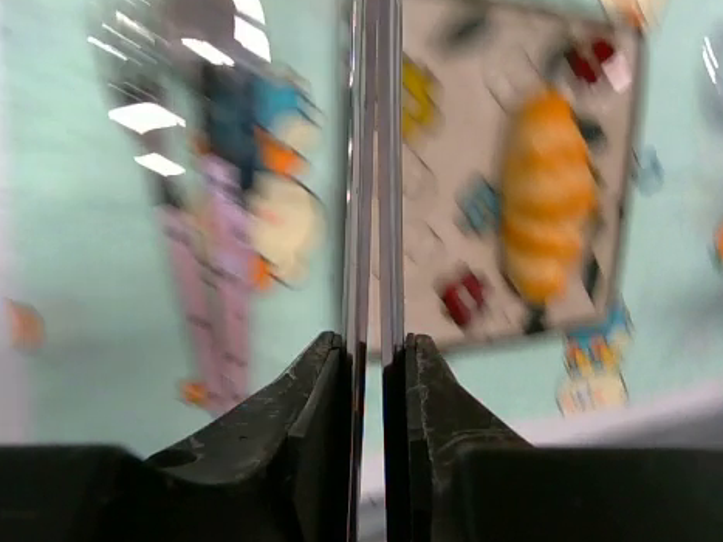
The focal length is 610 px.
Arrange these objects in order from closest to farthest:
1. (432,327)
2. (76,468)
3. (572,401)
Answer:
(76,468), (432,327), (572,401)

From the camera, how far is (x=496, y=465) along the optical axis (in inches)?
1.30

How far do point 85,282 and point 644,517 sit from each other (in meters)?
0.31

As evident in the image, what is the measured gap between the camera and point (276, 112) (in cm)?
32.1

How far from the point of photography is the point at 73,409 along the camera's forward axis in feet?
1.03

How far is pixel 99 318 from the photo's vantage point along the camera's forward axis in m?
0.31

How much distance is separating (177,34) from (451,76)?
149 mm

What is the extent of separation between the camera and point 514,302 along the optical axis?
0.40 m

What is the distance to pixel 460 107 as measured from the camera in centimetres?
35.5

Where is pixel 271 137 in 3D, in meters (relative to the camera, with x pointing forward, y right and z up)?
(0.323, -0.047, 0.070)

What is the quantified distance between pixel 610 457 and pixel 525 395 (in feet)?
1.40

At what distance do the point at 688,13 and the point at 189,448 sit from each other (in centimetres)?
47.8

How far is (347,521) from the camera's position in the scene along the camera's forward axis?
12.2 centimetres

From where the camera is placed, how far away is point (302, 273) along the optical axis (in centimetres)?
34.7

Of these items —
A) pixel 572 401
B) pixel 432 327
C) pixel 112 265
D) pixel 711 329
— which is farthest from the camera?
pixel 711 329

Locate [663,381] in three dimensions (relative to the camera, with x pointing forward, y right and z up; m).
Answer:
(0.499, 0.257, -0.094)

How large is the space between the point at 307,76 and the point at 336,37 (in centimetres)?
2.6

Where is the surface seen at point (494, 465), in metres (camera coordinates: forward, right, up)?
(0.033, 0.007, -0.011)

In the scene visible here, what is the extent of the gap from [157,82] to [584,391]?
0.37 m

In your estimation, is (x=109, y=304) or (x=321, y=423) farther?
(x=109, y=304)

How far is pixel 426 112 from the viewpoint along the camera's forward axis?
34.6cm

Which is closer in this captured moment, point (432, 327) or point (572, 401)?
point (432, 327)

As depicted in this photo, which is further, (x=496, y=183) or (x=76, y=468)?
(x=496, y=183)
